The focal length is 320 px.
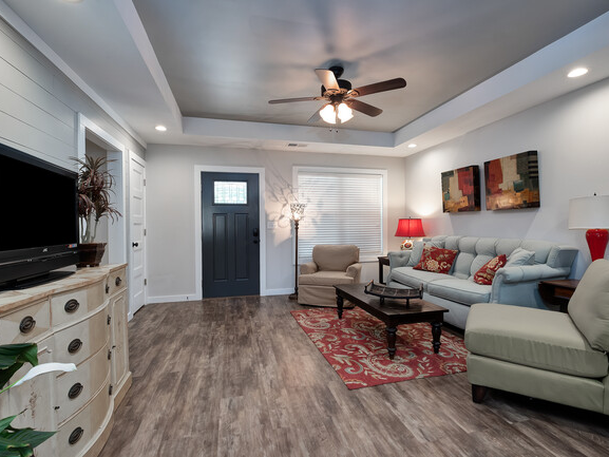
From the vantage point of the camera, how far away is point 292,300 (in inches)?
196

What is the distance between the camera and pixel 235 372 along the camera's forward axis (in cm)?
261

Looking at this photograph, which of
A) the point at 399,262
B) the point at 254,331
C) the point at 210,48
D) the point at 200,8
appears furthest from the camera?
the point at 399,262

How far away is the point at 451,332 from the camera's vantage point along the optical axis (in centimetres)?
347

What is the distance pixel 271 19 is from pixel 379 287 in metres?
2.56

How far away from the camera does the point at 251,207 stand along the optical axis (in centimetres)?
525

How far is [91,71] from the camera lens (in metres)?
2.63

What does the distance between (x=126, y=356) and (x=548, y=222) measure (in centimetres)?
413

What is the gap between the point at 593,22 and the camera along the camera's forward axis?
7.78ft

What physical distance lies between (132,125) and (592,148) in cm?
494

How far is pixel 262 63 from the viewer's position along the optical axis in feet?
9.99

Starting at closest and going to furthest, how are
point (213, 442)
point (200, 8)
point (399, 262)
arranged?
1. point (213, 442)
2. point (200, 8)
3. point (399, 262)

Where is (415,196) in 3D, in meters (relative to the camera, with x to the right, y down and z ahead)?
(1.95, -0.56, 5.62)

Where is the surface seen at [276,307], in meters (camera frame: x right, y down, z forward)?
(-0.40, 1.12, 4.58)

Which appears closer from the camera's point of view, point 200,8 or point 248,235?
point 200,8

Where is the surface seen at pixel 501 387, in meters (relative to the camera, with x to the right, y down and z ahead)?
(1.24, 1.00, 2.00)

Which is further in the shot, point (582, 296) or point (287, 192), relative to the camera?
point (287, 192)

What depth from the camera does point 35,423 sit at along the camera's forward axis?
1.28 m

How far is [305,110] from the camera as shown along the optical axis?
4212 mm

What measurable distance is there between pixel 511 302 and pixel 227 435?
2678 mm

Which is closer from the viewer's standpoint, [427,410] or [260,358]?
[427,410]

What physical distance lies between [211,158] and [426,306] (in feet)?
12.6

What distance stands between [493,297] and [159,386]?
116 inches
